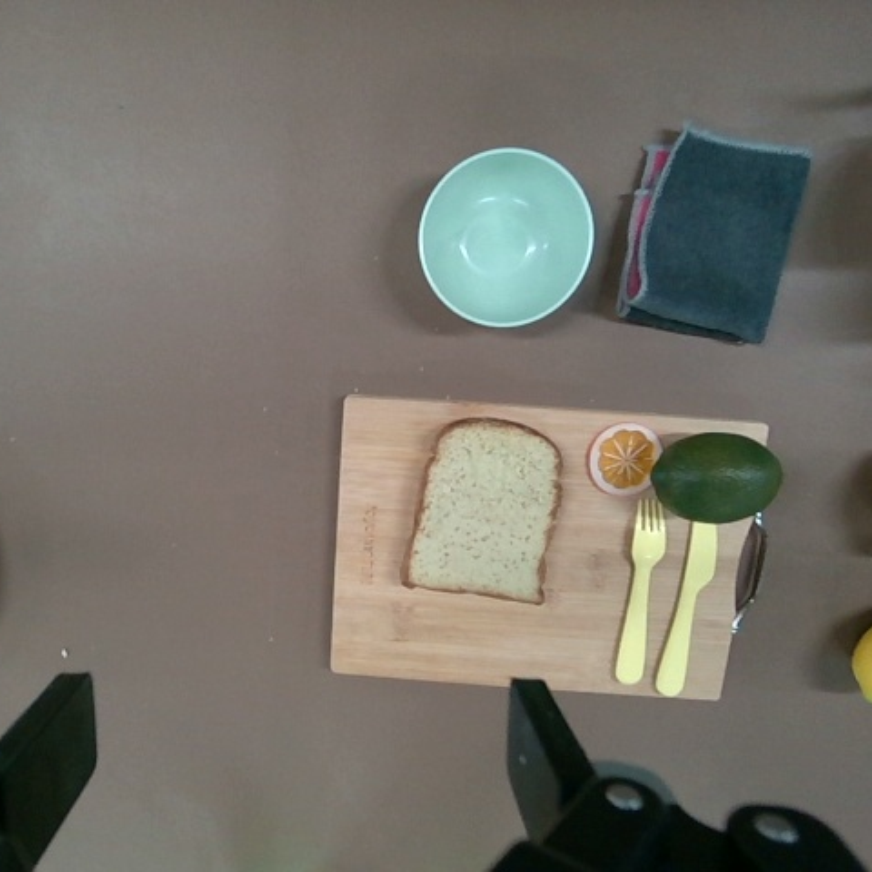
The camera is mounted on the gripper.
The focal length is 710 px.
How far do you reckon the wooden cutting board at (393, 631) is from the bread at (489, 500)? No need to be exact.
14 cm

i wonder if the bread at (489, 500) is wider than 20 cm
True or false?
false

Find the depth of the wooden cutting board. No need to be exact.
60 cm

